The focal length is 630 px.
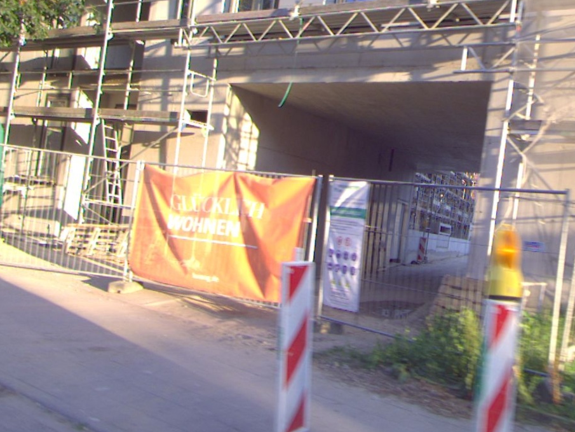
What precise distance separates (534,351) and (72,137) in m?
16.1

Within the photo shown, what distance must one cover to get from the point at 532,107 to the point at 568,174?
4.21 feet

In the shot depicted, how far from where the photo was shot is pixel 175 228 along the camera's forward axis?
9.88m

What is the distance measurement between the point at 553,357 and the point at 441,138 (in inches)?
466

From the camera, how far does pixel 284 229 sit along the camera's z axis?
8.74 m

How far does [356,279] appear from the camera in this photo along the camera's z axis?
787cm

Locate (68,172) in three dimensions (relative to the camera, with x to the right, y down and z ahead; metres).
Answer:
(-6.05, -1.18, 19.51)

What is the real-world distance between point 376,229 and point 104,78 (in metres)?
9.08

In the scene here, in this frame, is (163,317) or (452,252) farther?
(452,252)

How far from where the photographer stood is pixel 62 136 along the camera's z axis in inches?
777

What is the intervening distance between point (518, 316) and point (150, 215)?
26.0 feet

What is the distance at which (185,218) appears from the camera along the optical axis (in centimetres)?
985

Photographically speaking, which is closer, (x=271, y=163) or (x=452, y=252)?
(x=271, y=163)

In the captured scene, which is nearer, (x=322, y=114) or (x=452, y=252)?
(x=322, y=114)

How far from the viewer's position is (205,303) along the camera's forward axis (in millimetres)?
10307

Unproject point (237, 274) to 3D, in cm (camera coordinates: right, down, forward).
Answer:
(-66, 79, 912)

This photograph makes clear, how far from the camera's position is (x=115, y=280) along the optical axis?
11.7 m

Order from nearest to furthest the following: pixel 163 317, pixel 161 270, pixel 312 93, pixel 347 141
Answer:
pixel 163 317, pixel 161 270, pixel 312 93, pixel 347 141

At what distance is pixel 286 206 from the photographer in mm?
8778

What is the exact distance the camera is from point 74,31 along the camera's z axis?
17.5 meters

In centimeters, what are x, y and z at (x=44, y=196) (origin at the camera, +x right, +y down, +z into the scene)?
(-684, -50, 1999)

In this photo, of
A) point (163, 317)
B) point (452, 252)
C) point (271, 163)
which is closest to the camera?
point (163, 317)

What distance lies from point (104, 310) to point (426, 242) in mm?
20759
